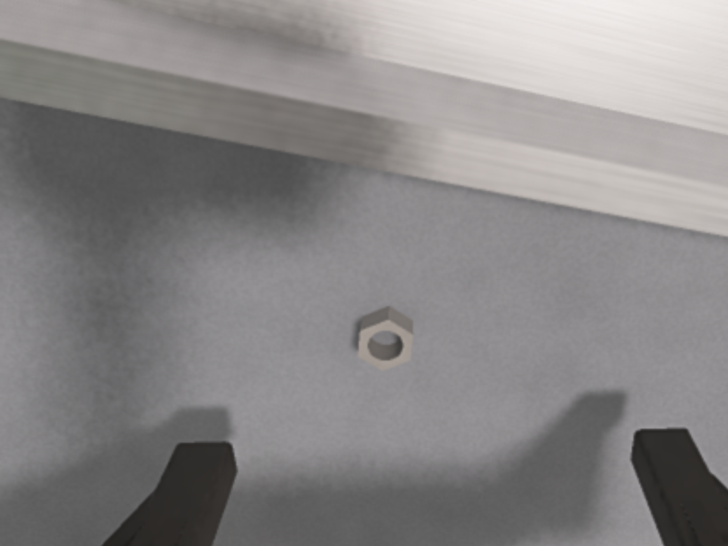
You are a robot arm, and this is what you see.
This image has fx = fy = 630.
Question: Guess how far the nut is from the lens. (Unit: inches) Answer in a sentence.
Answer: Looking through the camera, the nut is about 4.7 inches away.

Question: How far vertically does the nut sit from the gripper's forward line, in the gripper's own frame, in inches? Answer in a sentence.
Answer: In the end effector frame, the vertical misalignment between the approach axis and the nut is 0.4 inches up.

